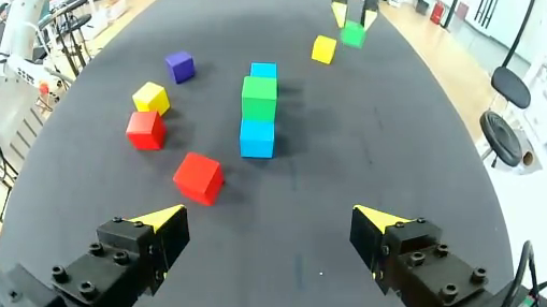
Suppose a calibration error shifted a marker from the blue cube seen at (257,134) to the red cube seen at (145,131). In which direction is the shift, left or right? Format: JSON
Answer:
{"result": "left"}
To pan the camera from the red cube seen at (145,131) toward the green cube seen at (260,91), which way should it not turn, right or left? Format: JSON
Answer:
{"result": "left"}
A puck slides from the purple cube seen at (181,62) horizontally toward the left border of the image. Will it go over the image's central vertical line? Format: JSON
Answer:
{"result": "no"}
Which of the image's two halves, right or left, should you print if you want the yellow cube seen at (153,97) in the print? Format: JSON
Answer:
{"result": "left"}
